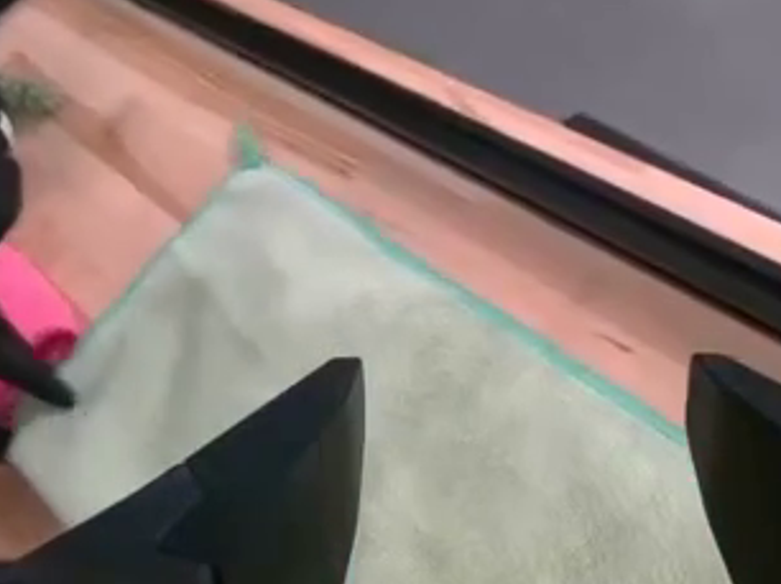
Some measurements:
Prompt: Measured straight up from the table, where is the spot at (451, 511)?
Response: 0.000 m.

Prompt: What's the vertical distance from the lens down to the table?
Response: 0.294 m.

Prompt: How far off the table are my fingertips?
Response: 0.194 m.

